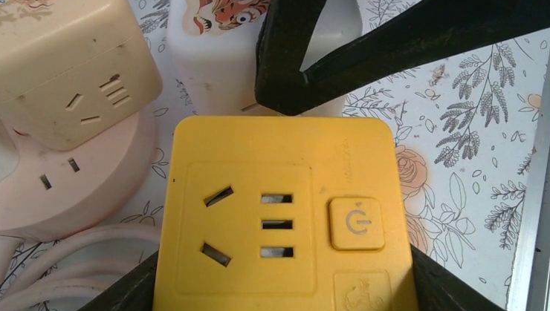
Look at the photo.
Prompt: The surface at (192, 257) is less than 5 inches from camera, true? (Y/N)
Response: Y

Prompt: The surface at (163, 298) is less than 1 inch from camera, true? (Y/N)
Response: N

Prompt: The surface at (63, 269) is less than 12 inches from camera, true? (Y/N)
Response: Y

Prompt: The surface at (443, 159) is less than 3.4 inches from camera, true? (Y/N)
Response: N

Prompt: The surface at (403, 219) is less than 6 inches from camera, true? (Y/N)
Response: Y

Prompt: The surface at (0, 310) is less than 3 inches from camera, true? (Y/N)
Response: N

